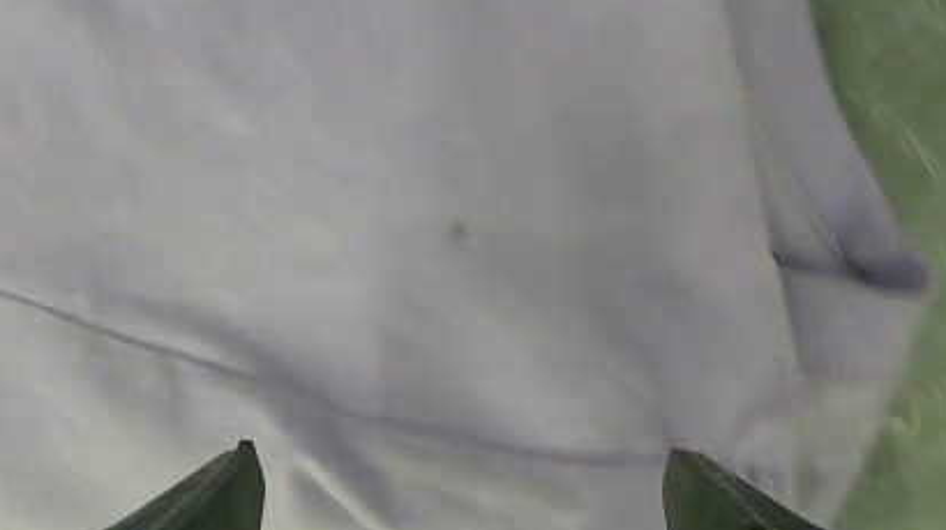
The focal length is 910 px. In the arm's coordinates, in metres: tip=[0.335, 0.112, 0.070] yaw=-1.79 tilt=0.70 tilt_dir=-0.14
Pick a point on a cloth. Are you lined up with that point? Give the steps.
Cloth: at (388, 137)
Where the gripper would land, going straight down: (481, 397)
Offset right in the image ≈ -0.019 m
Offset up in the image ≈ 0.057 m
Image right, in the arm's axes = (cos(yaw), sin(yaw)) = (cos(-1.79), sin(-1.79)) = (-0.217, -0.976)
Image up, in the arm's axes = (-sin(yaw), cos(yaw)) = (0.976, -0.217)
Move = offset right * image right + offset up * image up = -0.019 * (-0.217, -0.976) + 0.057 * (0.976, -0.217) = (0.060, 0.006) m
Goal = tip + move = (0.335, 0.112) + (0.060, 0.006) = (0.395, 0.118) m
Distance to move = sqrt(0.060^2 + 0.006^2) = 0.060 m
Lined up (within 0.02 m)? 0.060 >= 0.02, so no
